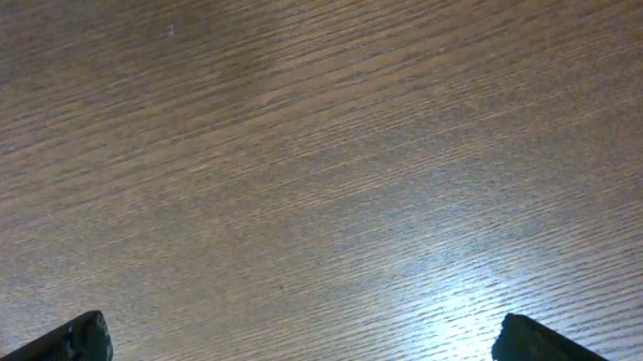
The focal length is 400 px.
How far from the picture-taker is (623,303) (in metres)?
0.210

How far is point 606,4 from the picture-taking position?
0.181m

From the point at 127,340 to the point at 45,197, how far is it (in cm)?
8.0

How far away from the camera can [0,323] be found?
0.618 feet

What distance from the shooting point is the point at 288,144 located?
182 mm

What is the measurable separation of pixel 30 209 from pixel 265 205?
0.109 m

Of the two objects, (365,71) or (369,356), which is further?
(369,356)

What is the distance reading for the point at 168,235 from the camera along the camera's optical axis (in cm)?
18.6

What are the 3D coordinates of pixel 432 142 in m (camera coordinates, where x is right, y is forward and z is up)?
(0.051, 0.187, 0.018)

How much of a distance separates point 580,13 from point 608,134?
57 millimetres

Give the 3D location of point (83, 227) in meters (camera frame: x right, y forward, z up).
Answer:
(-0.111, 0.183, -0.022)

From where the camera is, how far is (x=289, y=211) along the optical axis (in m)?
0.188

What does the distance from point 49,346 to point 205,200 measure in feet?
0.378

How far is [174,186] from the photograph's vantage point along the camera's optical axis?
0.597 feet

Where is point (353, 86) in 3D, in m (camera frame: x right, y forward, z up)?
(0.014, 0.179, 0.042)

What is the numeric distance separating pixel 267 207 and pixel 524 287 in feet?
0.440

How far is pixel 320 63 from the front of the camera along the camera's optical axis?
0.579 ft

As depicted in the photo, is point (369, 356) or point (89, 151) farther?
point (369, 356)

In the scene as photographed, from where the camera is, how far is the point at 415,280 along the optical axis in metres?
0.200

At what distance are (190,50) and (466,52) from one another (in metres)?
0.120
